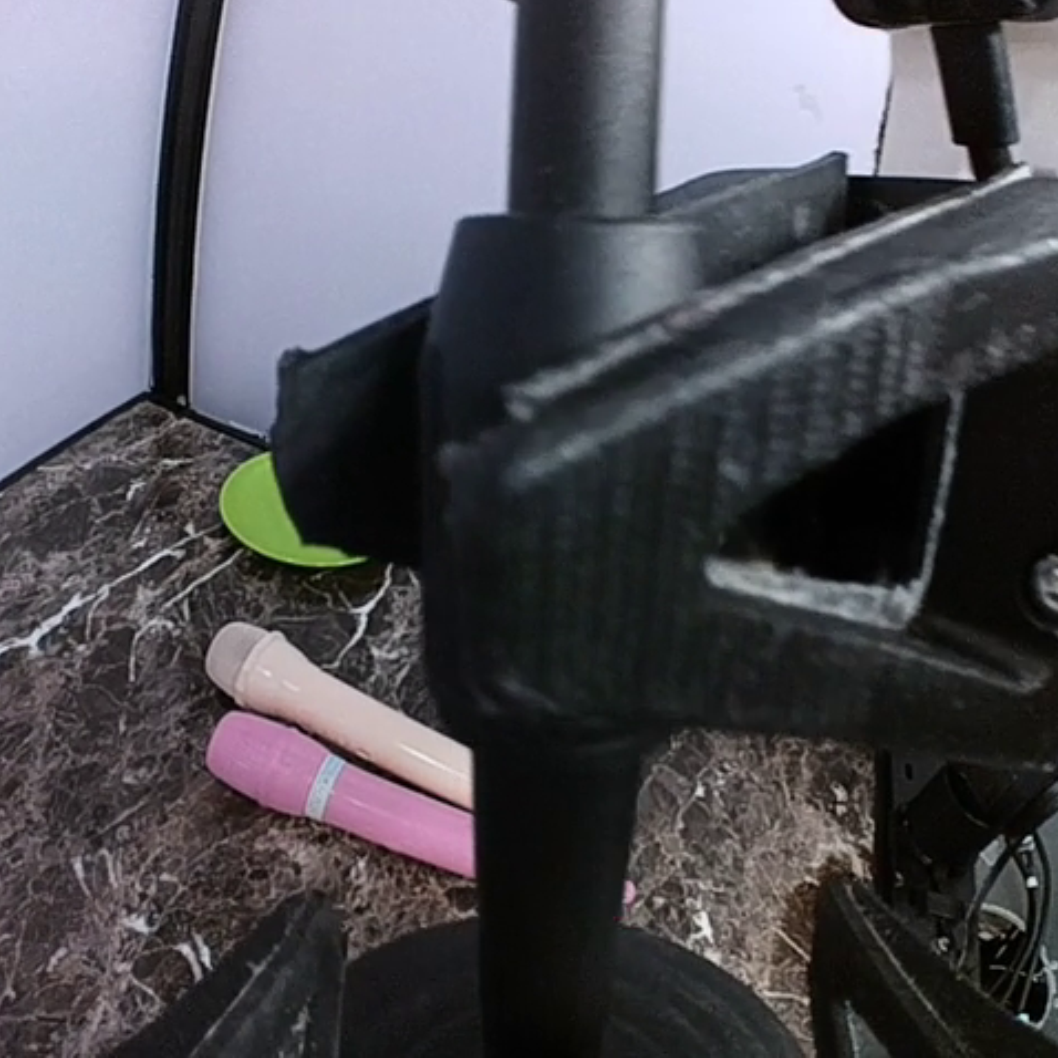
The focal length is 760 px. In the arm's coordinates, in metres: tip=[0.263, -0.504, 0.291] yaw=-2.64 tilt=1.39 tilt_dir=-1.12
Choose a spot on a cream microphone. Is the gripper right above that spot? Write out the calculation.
Cream microphone: at (251, 660)
Where the gripper would land: (577, 932)
Offset right in the picture ≈ -0.124 m
Offset up in the picture ≈ 0.240 m
Picture right, in the arm's axes = (cos(yaw), sin(yaw)) = (cos(-2.64), sin(-2.64)) = (-0.877, -0.481)
Picture up, in the arm's axes = (-sin(yaw), cos(yaw)) = (0.481, -0.877)
Move = offset right * picture right + offset up * picture up = -0.124 * (-0.877, -0.481) + 0.240 * (0.481, -0.877) = (0.224, -0.151) m
New position = tip + move = (0.263, -0.504) + (0.224, -0.151) = (0.487, -0.655) m
Distance to move = sqrt(0.224^2 + (-0.151)^2) = 0.270 m
Lined up (within 0.02 m)? 0.270 >= 0.02, so no
